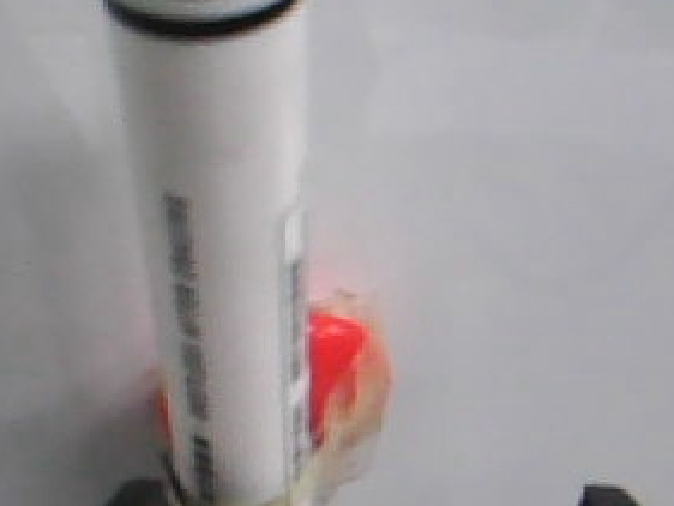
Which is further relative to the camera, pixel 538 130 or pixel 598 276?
pixel 598 276

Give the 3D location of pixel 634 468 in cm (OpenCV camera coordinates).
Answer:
(4.9, 3.5, 19.3)

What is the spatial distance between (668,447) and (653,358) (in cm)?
2.6

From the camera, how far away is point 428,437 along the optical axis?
16.8cm

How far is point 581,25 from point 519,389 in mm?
61

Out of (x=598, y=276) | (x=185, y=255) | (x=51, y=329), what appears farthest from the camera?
(x=598, y=276)

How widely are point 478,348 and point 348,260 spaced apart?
2.9cm

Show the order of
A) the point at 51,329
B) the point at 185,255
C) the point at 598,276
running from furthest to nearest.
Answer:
the point at 598,276 → the point at 51,329 → the point at 185,255

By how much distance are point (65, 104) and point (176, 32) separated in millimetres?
30

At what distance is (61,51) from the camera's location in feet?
0.35

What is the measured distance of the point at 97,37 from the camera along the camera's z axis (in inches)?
4.26

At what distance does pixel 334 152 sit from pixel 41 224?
1.22 inches

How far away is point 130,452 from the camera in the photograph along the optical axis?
0.496ft

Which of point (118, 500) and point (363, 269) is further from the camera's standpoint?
point (363, 269)

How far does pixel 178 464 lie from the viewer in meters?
0.13

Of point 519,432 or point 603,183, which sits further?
point 519,432

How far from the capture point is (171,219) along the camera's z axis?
3.91 inches

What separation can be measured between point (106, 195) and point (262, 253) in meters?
0.03

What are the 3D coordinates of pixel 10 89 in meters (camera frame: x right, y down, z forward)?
(-0.030, -0.015, 0.109)

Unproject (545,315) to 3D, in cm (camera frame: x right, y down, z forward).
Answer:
(2.8, 0.8, 15.7)

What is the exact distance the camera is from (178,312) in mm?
108

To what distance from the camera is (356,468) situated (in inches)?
6.42

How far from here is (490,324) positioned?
15.5 centimetres
